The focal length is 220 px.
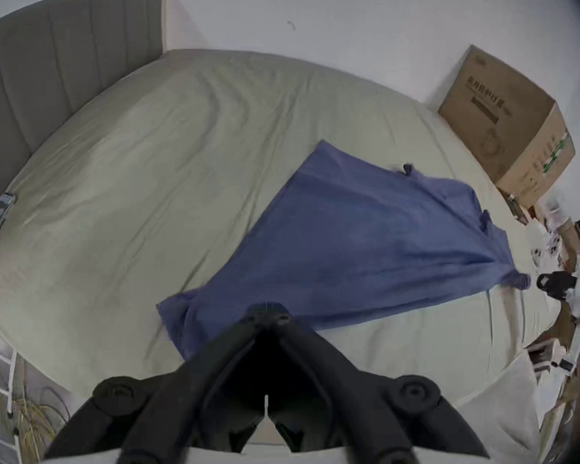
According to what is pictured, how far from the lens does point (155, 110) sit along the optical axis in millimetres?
354

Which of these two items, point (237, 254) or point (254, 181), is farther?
point (254, 181)

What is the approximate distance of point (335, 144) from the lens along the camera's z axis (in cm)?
40.6

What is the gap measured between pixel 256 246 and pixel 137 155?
0.256 metres

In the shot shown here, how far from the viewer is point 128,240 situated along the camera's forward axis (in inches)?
8.33

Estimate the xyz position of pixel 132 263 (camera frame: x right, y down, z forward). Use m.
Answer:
(-0.177, 0.039, 0.201)

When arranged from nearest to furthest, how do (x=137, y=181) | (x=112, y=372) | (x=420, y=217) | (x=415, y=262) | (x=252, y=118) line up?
(x=112, y=372) < (x=137, y=181) < (x=415, y=262) < (x=420, y=217) < (x=252, y=118)

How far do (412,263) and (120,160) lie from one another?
0.487 m

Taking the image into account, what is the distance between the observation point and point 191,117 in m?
0.359

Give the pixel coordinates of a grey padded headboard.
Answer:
[18,102]

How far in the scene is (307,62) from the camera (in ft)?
2.475

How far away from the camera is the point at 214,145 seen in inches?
12.88

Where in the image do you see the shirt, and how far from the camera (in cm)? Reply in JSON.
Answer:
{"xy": [374, 240], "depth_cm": 29.1}

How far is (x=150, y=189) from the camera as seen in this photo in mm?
255

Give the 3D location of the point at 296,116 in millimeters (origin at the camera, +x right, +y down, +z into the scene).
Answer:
(18, -255, 434)

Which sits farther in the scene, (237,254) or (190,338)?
(237,254)

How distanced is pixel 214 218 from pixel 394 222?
0.266 m

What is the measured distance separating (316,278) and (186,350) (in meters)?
0.159

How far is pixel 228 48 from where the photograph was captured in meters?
0.721
